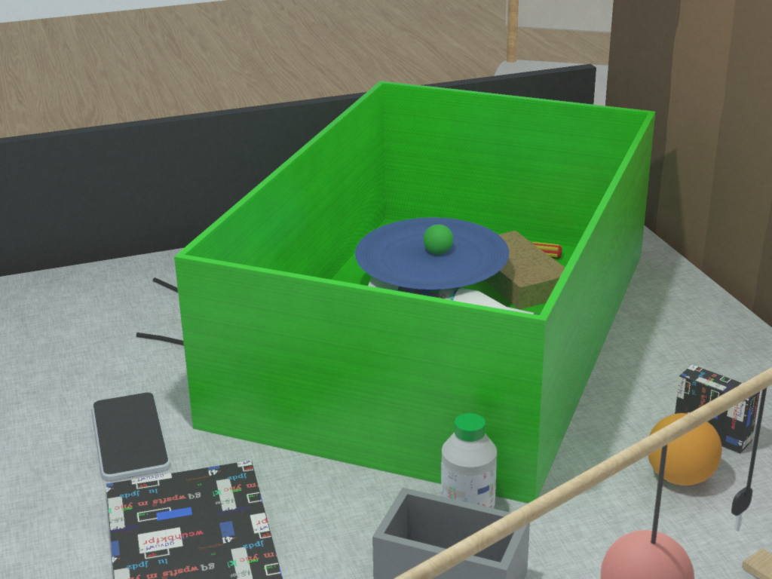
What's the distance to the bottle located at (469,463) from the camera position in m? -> Looks like 1.17m.
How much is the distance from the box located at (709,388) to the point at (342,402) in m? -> They're about 0.40m apart.
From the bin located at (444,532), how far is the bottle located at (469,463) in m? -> Somewhere around 0.07m.
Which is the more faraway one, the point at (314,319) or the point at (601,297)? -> the point at (601,297)
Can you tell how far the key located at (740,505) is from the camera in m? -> It's 0.91m away.
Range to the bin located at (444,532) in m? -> It's roughly 1.15m from the lens.
